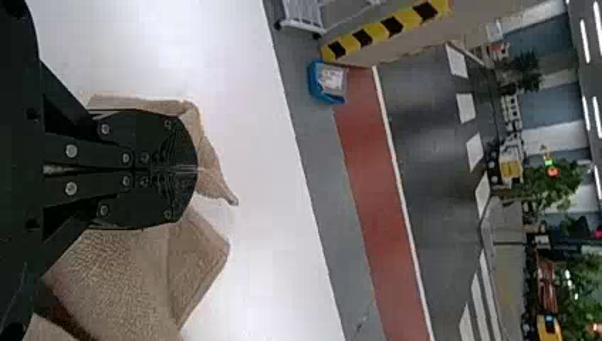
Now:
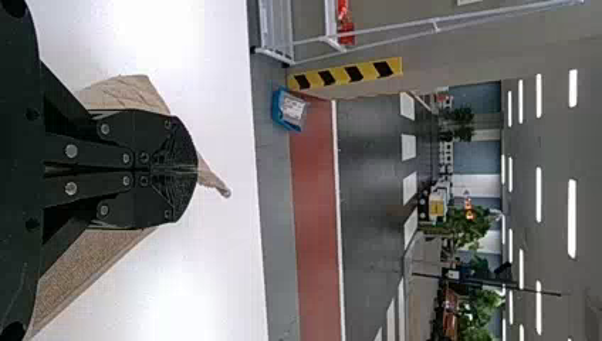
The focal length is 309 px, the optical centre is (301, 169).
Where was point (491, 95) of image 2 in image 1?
[558, 33]
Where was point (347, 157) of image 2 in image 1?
[399, 126]
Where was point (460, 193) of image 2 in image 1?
[536, 150]
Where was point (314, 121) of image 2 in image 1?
[357, 91]
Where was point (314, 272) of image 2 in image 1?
[384, 251]
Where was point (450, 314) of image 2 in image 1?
[546, 284]
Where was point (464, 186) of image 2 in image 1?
[540, 141]
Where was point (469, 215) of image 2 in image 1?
[551, 170]
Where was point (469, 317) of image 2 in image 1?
[569, 285]
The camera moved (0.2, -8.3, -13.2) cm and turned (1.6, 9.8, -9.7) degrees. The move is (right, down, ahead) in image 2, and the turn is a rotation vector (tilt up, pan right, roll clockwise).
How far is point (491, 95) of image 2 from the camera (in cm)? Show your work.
Match in image 1: (558, 33)
Lens distortion: small
Without the rotation = (558, 33) rotated by (-1.6, -9.8, 9.7) degrees = (493, 94)
Disparity in x = 493 - 491 = 2 px, too small to triangulate
Depth ≈ 1282.1 cm
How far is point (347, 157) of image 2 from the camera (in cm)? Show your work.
Match in image 1: (399, 126)
Lens distortion: small
Without the rotation = (399, 126) rotated by (-1.6, -9.8, 9.7) degrees = (348, 148)
Disparity in y = 148 - 157 = -9 px, too small to triangulate
Depth ≈ 337.1 cm
